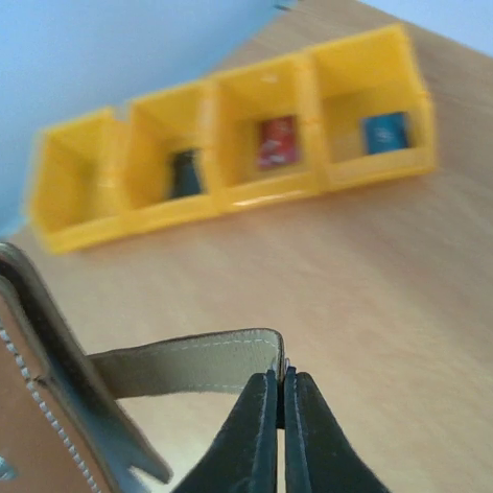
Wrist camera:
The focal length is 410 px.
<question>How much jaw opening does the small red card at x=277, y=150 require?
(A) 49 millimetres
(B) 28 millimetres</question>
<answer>(A) 49 millimetres</answer>
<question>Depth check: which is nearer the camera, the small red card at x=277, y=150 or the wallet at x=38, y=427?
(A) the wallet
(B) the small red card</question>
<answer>(A) the wallet</answer>
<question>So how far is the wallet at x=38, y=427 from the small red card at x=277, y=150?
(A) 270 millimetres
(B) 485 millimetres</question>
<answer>(B) 485 millimetres</answer>
